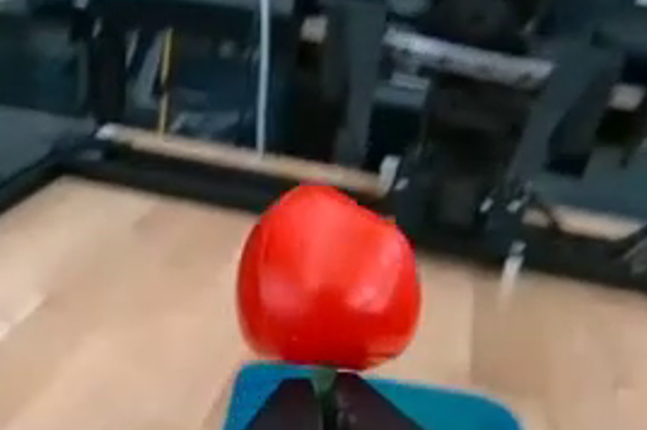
Input: Teleop here, how wide is the small red tomato at [329, 274] so I can set the jaws in cm?
Output: about 2.4 centimetres
Input: What depth does the camera see the small red tomato at [329, 274] at in cm?
Output: about 9.8 centimetres
